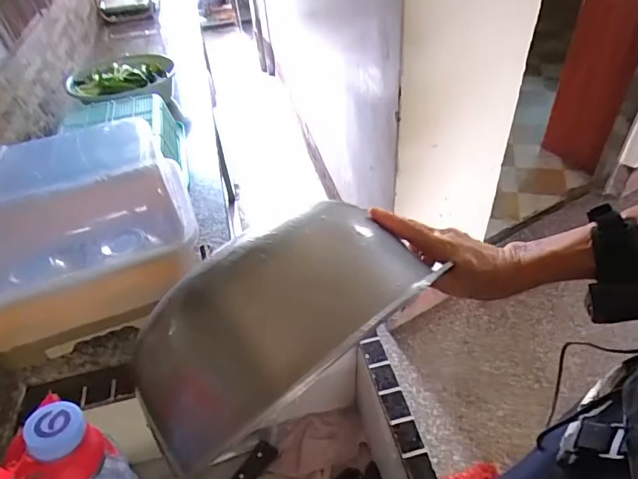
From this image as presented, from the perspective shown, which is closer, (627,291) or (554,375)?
(627,291)

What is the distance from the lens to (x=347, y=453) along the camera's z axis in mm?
713

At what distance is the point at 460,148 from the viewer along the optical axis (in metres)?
1.121

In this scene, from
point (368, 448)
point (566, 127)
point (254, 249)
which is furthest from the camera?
point (566, 127)

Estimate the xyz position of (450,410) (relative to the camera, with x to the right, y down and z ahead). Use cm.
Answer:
(36.3, 47.3, 123.3)

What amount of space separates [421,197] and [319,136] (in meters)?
0.729

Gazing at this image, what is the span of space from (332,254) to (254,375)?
121mm

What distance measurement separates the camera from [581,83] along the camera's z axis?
4.989 feet

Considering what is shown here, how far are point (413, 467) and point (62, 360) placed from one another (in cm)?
50.5

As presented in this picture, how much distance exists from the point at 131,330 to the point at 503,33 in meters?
0.970

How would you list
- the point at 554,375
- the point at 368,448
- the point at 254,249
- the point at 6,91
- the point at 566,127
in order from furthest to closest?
the point at 566,127
the point at 554,375
the point at 6,91
the point at 368,448
the point at 254,249

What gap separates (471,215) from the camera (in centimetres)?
124.7

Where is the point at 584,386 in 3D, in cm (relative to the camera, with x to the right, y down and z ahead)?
(73.1, 40.4, 122.9)

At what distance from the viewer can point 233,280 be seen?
0.364 m

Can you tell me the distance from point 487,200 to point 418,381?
1.830 ft

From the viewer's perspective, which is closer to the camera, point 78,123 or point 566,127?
point 78,123

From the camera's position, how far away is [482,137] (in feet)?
3.765

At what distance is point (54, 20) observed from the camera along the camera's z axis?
121.8 cm

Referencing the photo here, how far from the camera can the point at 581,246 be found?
0.411 meters

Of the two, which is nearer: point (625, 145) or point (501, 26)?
point (501, 26)

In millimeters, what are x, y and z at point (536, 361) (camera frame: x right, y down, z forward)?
(636, 358, 1306)

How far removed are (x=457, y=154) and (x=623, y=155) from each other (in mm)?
780

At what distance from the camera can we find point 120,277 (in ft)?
2.000
